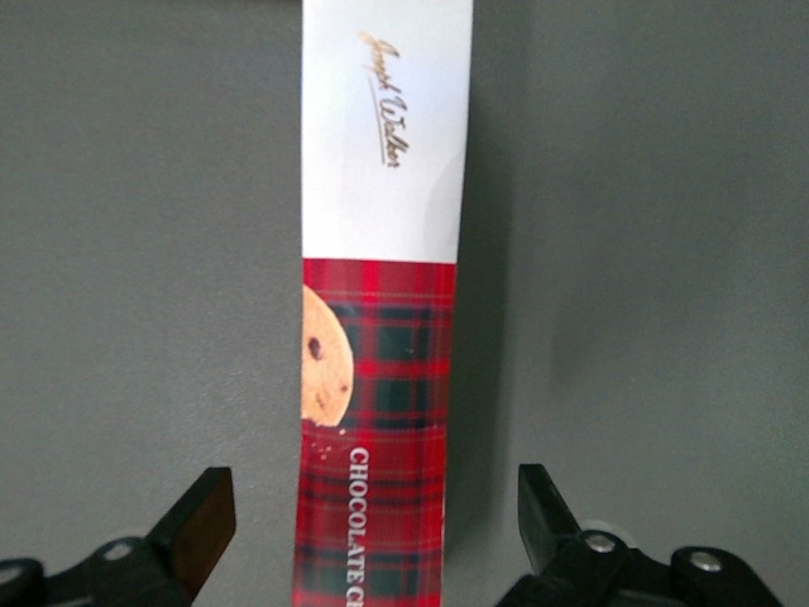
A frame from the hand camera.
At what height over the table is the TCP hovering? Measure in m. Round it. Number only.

0.04

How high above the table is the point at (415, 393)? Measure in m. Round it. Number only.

0.09

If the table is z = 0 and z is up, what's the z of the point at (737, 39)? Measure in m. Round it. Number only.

0.00

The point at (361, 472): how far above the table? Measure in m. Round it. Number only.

0.09

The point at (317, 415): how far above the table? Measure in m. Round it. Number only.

0.09

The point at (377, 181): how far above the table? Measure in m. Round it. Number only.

0.09

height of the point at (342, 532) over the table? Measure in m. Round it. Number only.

0.09

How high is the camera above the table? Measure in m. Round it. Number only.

0.20

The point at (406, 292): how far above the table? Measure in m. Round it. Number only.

0.09

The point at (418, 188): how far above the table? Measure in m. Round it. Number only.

0.09

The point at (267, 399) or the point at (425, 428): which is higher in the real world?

point at (425, 428)

